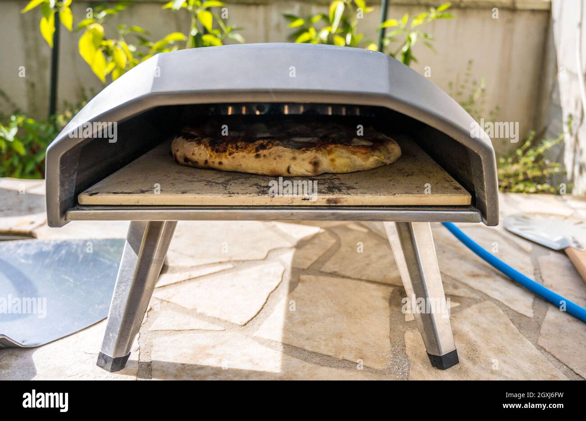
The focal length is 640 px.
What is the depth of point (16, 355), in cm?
70.4
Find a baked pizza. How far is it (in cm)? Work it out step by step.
Pixel: (283, 147)
Edges: (171, 146), (400, 149)
Size in the image = sqrt((400 - 171)^2 + (149 - 146)^2) = 229 px
True size: about 23.9 cm
Depth = focal length * true size / size in the image = 640 * 23.9 / 229 = 66.8 cm
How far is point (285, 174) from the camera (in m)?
0.641
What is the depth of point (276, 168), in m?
0.639
